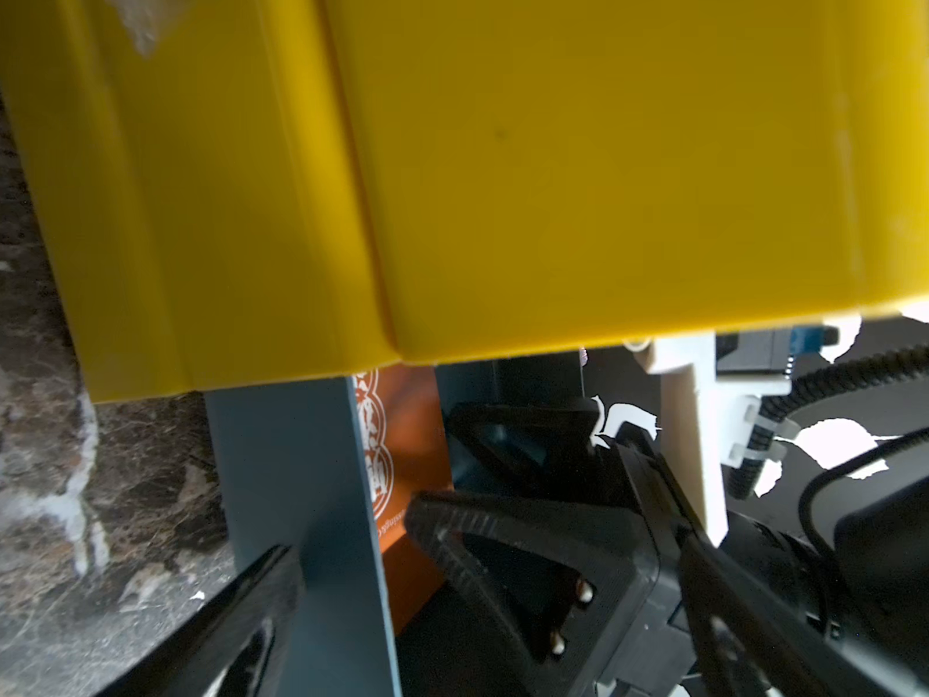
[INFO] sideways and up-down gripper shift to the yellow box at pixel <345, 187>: Left: 0.9 inches and up: 3.1 inches.
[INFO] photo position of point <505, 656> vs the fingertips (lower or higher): Lower.
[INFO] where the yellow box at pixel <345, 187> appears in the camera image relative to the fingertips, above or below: Above.
